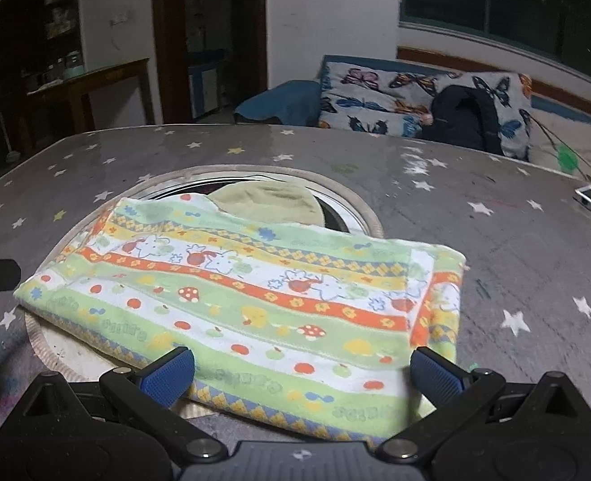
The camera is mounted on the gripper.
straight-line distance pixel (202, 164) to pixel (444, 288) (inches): 12.9
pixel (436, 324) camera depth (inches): 7.0
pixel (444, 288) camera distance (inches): 7.8
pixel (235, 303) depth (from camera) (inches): 7.5
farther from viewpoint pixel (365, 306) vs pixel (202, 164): pixel (202, 164)
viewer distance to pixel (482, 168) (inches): 16.5
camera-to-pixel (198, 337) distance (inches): 6.6
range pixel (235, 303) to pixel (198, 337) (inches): 1.3
